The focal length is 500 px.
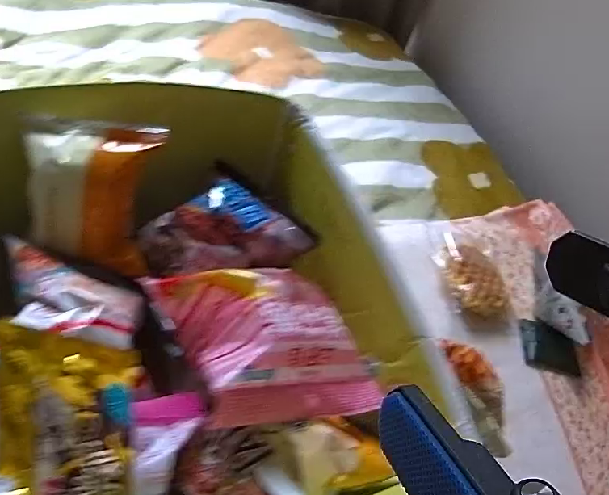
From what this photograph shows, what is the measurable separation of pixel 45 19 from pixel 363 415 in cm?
100.3

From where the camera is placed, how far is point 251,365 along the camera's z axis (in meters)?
0.236

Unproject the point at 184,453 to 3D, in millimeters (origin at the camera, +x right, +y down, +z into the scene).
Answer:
(-59, 110, 245)

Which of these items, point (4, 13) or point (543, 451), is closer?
point (543, 451)

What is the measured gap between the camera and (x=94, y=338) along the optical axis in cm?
24.2

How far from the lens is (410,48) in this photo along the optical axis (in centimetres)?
149.6

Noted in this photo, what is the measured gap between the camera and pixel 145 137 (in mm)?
290

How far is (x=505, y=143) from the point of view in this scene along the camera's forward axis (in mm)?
1228

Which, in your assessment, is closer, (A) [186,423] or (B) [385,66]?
(A) [186,423]

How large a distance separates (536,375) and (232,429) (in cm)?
35.5

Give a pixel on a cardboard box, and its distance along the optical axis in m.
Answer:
[367,253], 0.313 m

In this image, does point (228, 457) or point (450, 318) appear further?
point (450, 318)

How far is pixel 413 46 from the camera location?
4.875 ft

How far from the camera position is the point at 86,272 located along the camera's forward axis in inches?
11.10

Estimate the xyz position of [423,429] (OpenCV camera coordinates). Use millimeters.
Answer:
(26, 37, 97)

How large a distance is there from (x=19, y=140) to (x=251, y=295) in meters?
0.198

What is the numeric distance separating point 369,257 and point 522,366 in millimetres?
270

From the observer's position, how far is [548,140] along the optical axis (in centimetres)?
110.6
